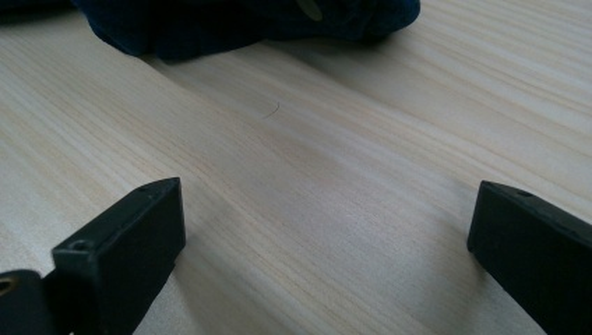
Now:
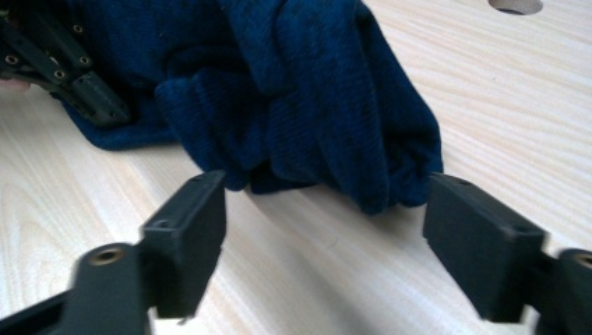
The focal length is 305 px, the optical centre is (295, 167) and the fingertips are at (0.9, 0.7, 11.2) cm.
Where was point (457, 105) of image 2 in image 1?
out of view
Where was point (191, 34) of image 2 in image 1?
out of view
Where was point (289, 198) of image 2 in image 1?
[209, 64]
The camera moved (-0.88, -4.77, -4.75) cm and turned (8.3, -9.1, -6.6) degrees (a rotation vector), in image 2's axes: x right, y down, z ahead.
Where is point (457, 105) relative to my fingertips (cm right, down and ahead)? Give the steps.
Match in image 1: out of view, so can't triangulate
Depth: about 22.6 cm
Right of the camera = (x - centre x) * depth / focal length = (457 - 295) * 22.6 / 305 = 12.0 cm
Down from the camera = (y - centre y) * depth / focal length = (105 - 167) * 22.6 / 305 = -4.6 cm
Offset = (right, down, depth) - fingertips = (12.0, -4.6, 22.6) - (0.9, 0.7, 11.2) = (11.1, -5.3, 11.4) cm
Would the fingertips close on that exact spot? no
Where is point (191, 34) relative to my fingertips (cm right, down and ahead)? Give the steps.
Match in image 1: out of view, so can't triangulate
Depth: about 16.4 cm
Right of the camera = (x - centre x) * depth / focal length = (191 - 295) * 16.4 / 305 = -5.6 cm
Down from the camera = (y - centre y) * depth / focal length = (34 - 167) * 16.4 / 305 = -7.2 cm
Offset = (right, down, depth) - fingertips = (-5.6, -7.2, 16.4) - (0.9, 0.7, 11.2) = (-6.5, -7.9, 5.2) cm
Would the fingertips close on that exact spot? no
